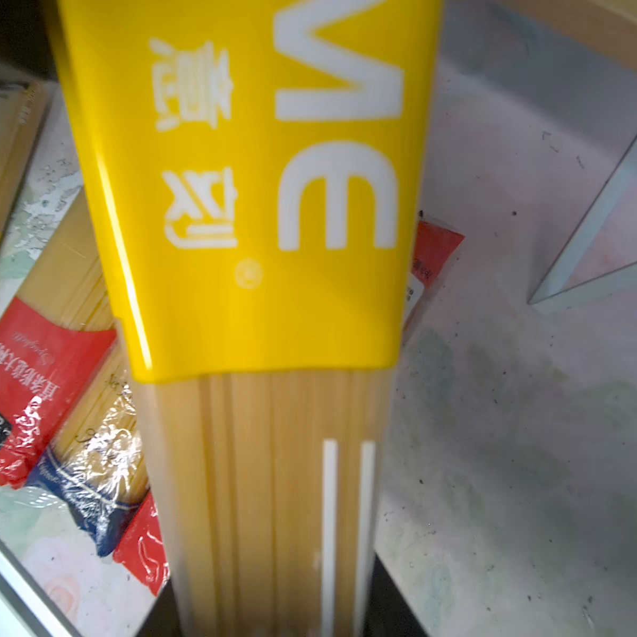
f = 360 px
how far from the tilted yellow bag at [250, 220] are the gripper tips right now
Around 79mm, I'd say.
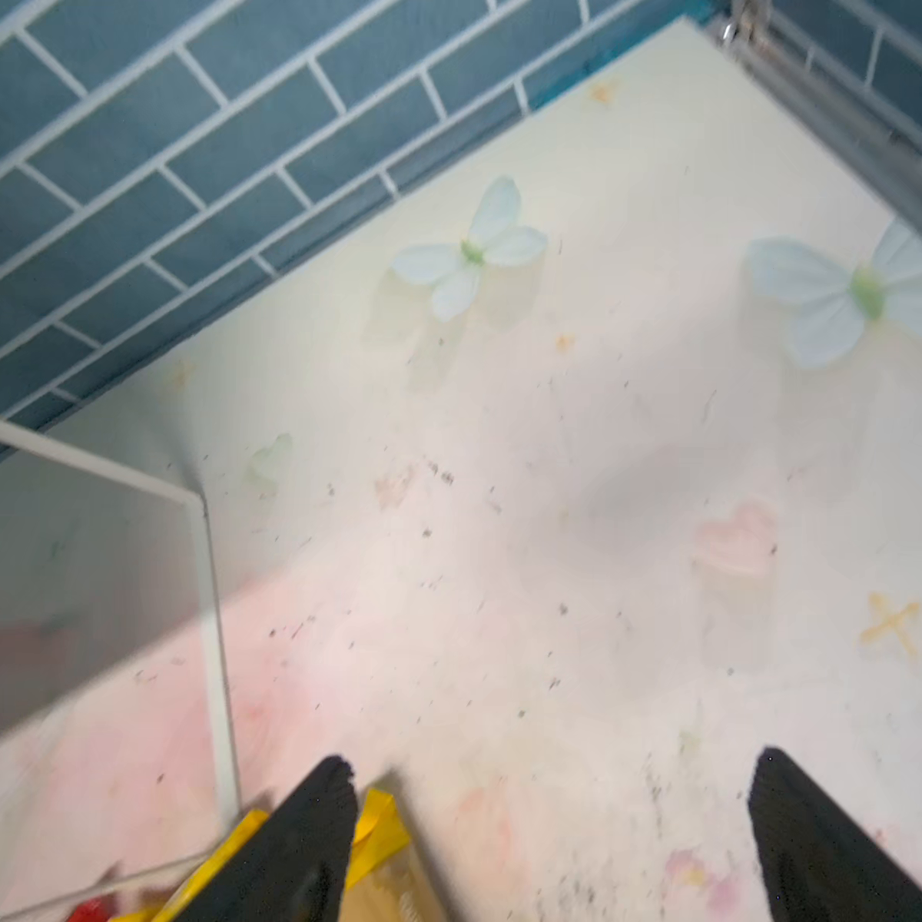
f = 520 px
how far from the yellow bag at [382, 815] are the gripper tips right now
Around 184mm, I'd say.
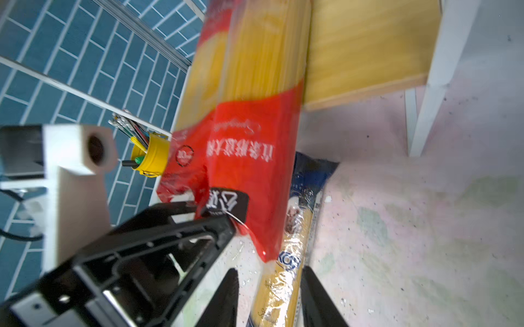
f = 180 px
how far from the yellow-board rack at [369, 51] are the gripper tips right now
Around 168mm, I'd say.
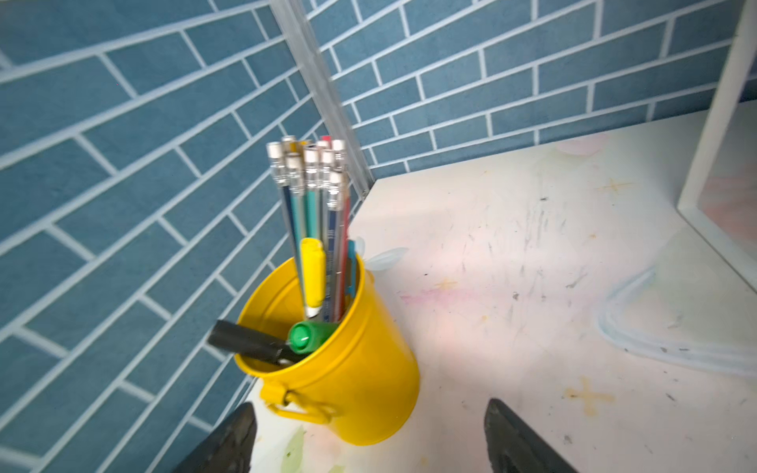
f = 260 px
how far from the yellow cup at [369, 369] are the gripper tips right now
Around 68mm, I'd say.
